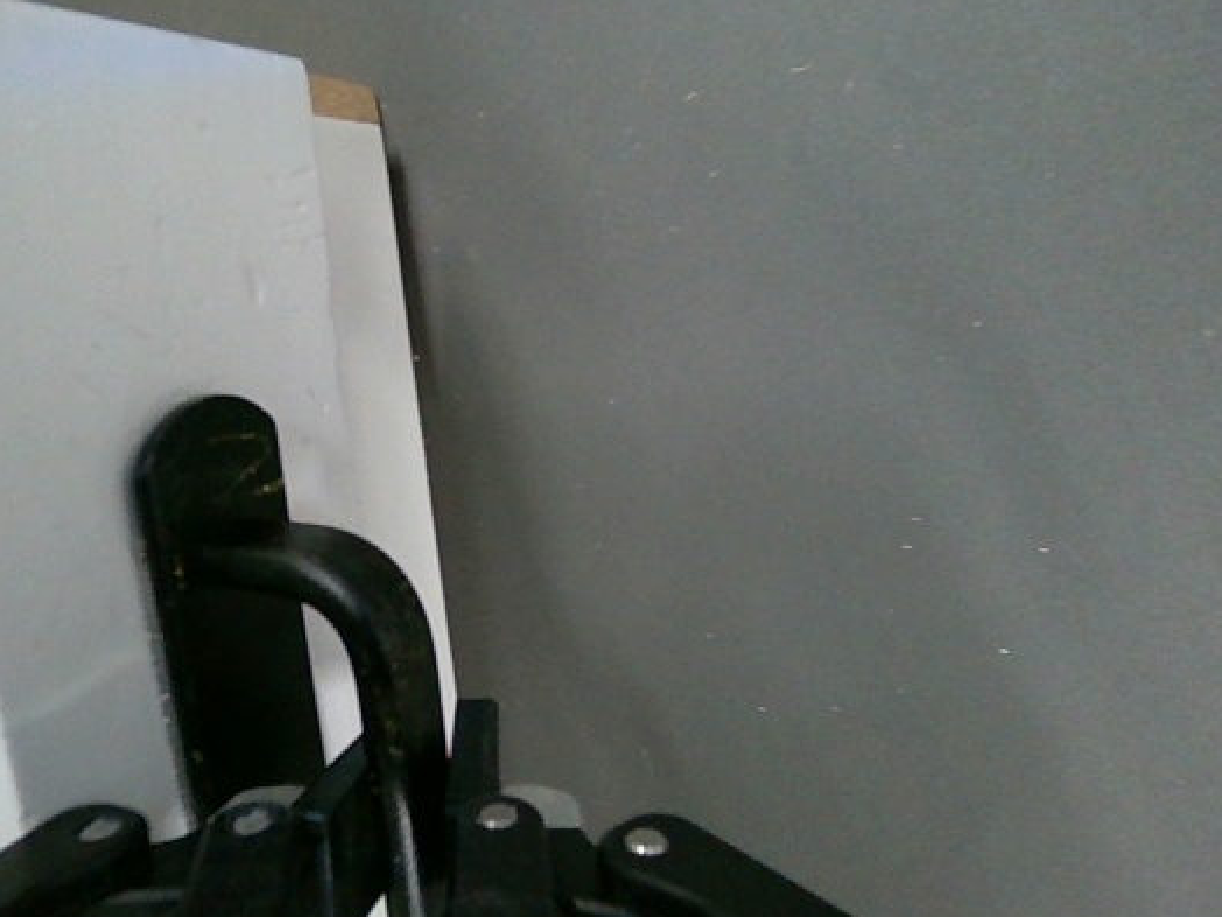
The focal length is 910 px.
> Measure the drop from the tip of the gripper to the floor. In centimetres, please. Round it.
15 cm
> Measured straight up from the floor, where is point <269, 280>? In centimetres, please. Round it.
14 cm
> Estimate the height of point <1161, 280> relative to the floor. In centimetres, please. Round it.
0 cm
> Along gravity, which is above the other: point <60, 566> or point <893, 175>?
point <60, 566>
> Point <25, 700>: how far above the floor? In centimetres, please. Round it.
20 cm
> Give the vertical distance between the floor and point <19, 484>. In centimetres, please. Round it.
19 cm
